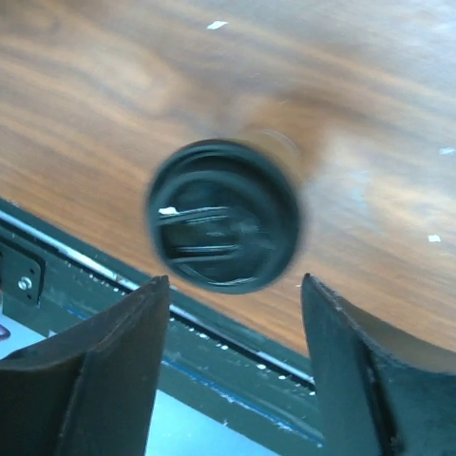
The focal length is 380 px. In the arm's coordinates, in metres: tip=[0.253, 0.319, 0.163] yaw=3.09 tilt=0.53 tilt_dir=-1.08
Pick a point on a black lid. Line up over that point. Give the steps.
Black lid: at (224, 218)
Where the gripper would land: (258, 237)
Gap right in the picture ≈ -0.016 m
Gap up in the picture ≈ 0.009 m
Picture right, in the arm's axes = (cos(yaw), sin(yaw)) = (cos(3.09), sin(3.09)) = (-0.999, 0.052)
Picture up, in the arm's axes = (-sin(yaw), cos(yaw)) = (-0.052, -0.999)
Move = gap right · picture right + gap up · picture up = -0.016 · (-0.999, 0.052) + 0.009 · (-0.052, -0.999) = (0.016, -0.010) m
Target = tip + move = (0.253, 0.319) + (0.016, -0.010) = (0.269, 0.309) m
Length of the move = √(0.016² + (-0.010)²) = 0.019 m
Lined up before the move (within 0.02 m)? 0.019 < 0.02, so yes
